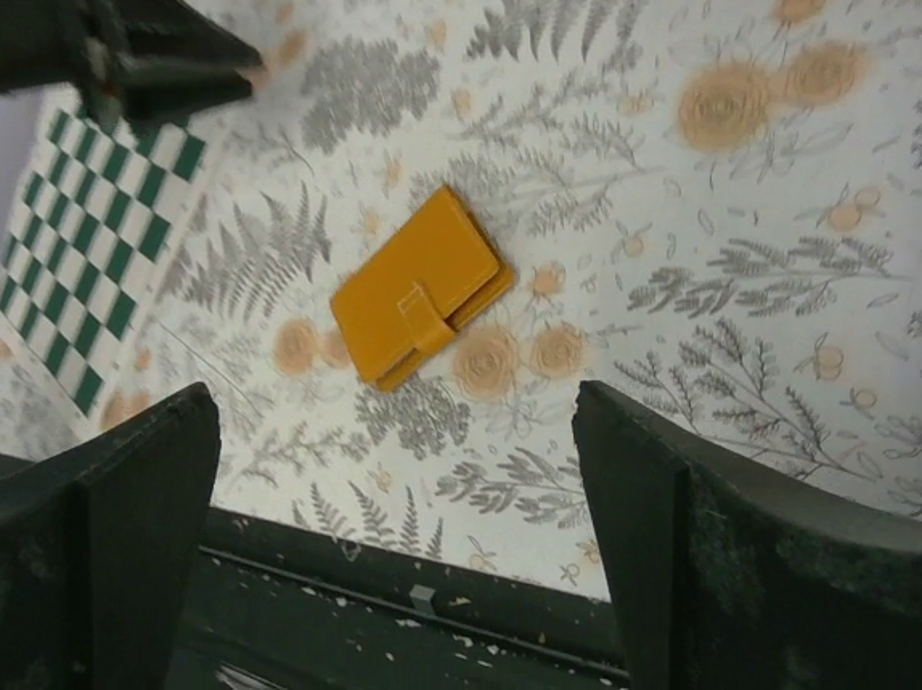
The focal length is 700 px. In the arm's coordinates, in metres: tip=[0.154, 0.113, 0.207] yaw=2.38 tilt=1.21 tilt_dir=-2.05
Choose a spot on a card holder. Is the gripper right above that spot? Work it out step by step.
Card holder: pixel (434, 276)
Where the gripper would land: (677, 443)
Error right in the picture ≈ -0.117 m
Error up in the picture ≈ 0.095 m
Picture right, in the arm's axes = (cos(yaw), sin(yaw)) = (cos(2.38), sin(2.38)) = (-0.724, 0.690)
Picture up, in the arm's axes = (-sin(yaw), cos(yaw)) = (-0.690, -0.724)
Move = error right × picture right + error up × picture up = -0.117 × (-0.724, 0.690) + 0.095 × (-0.690, -0.724) = (0.019, -0.150) m
New position = tip + move = (0.154, 0.113) + (0.019, -0.150) = (0.173, -0.037) m
Distance to move = √(0.019² + (-0.150)²) = 0.151 m
Lined up (within 0.02 m)? 0.151 ≥ 0.02, so no
